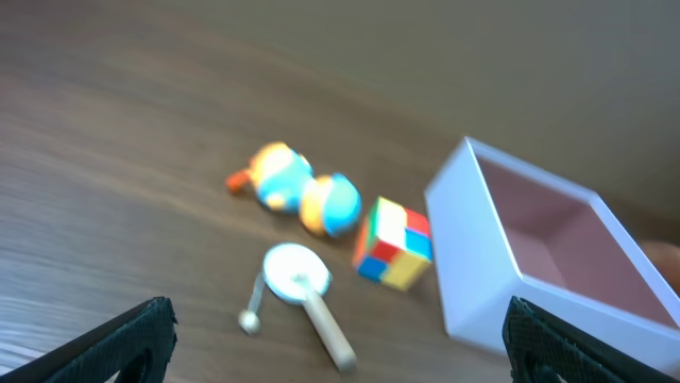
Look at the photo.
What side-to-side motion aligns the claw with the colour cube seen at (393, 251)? right by 44 millimetres
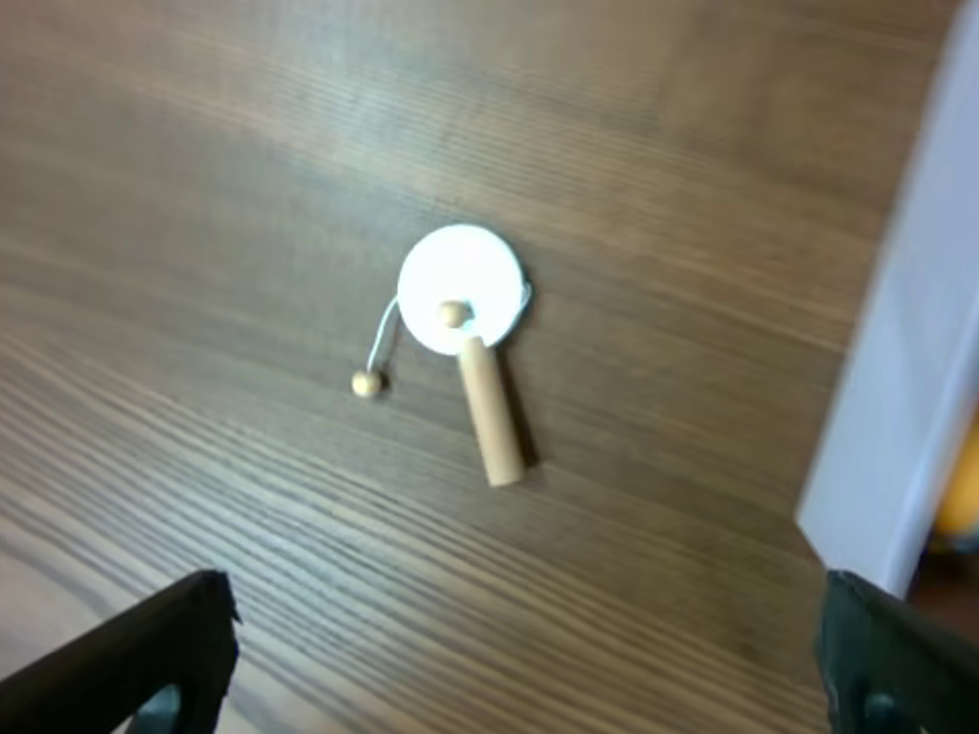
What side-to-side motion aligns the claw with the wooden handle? left by 17 millimetres
